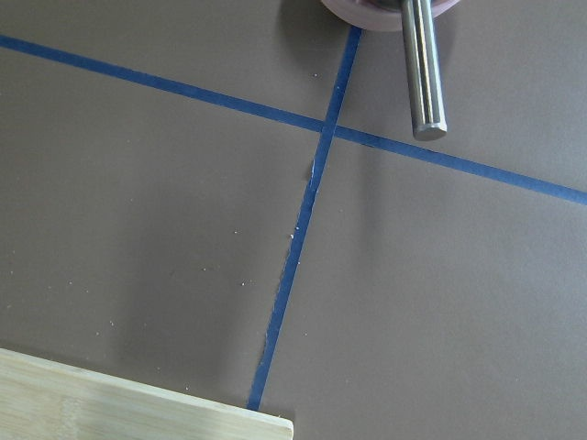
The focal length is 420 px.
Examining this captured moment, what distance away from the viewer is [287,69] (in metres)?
0.360

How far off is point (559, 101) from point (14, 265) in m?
0.479

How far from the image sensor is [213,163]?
1.166ft

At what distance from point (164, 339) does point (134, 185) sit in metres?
0.130

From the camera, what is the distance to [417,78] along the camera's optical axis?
24.9cm

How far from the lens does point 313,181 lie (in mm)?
356

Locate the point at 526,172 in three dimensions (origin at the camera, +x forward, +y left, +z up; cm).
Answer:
(35.9, -19.7, 3.9)

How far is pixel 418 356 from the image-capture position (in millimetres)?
350

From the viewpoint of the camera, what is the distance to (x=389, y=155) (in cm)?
35.8

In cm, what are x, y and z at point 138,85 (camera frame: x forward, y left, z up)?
(35.8, 13.1, 11.2)

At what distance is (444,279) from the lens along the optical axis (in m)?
0.353

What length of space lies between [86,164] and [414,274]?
0.288m

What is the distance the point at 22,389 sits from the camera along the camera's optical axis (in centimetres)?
32.8

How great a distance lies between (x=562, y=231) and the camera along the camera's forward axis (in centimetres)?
35.7

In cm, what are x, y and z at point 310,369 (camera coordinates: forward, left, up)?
(34.8, -1.3, -12.4)

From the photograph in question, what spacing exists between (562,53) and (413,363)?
11.61 inches

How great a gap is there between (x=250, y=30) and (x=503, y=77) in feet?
0.723

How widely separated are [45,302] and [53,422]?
9.3cm
